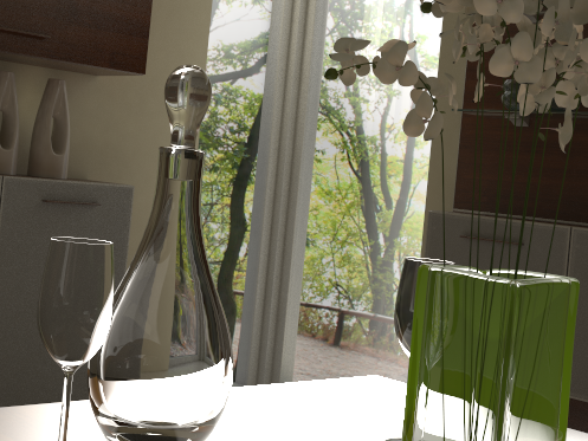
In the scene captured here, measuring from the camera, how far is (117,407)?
3.53ft

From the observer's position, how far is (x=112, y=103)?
4.43m

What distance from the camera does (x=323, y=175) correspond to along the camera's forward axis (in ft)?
16.8

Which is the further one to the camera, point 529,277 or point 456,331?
point 529,277

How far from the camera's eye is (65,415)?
3.44 feet

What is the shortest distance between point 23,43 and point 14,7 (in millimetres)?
130

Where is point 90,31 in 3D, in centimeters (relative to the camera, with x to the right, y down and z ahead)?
(-77, -72, 392)

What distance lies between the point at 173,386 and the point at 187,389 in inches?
0.6

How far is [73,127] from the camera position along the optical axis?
4.31 meters

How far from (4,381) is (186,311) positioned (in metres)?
2.94

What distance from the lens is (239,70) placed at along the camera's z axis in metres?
5.05

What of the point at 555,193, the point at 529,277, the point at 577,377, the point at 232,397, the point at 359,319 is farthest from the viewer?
the point at 359,319

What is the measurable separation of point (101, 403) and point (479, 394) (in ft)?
1.29

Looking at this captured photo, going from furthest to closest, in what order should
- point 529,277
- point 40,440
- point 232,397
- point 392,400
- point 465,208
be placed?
point 465,208, point 392,400, point 232,397, point 40,440, point 529,277

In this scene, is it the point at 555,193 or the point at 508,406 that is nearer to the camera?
the point at 508,406

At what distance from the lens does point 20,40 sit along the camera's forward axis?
3.72 metres

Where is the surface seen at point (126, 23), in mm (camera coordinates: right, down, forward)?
(-654, -769, 4027)

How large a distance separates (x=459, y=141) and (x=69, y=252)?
137 inches

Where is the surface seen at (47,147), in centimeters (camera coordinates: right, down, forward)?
(-94, -28, 398)

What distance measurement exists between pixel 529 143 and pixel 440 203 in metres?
0.51

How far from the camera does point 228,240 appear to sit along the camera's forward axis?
511 centimetres

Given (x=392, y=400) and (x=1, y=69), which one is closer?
(x=392, y=400)

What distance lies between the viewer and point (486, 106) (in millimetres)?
4256
